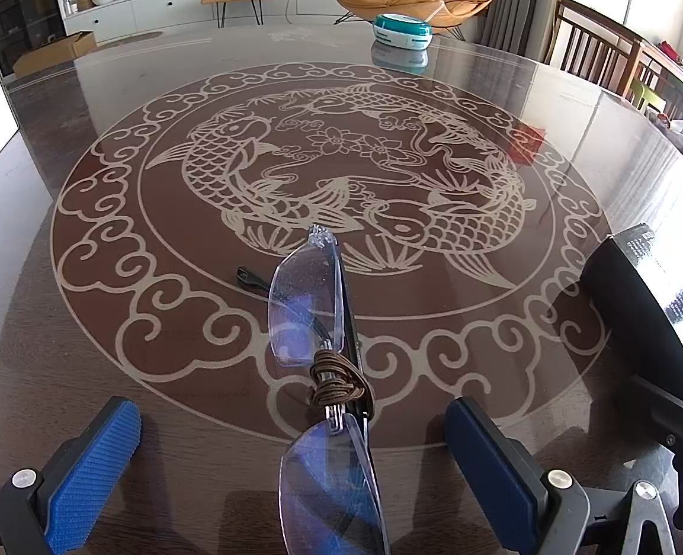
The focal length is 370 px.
Please tell me the depth of point 67,168 as seen from the camera. Answer in centimeters.
18.9 centimeters
Work out whether point 457,114 or point 199,507 is the more distant one.
point 457,114
Checking: how far is point 553,392 from my camera right now? Answer in centimeters.
12.8 centimeters
How much farther off is point 223,50 than point 398,480? Answer in centimeters.
23.5 centimeters
Compute the norm of the vector from point 67,168 to point 398,480. Answer in centimeters.
26.2 centimeters
Between point 199,507 and point 553,392, what's the distance? Answer in centimeters.
14.0 centimeters
distance camera point 372,513
Answer in centimeters.
7.6 centimeters
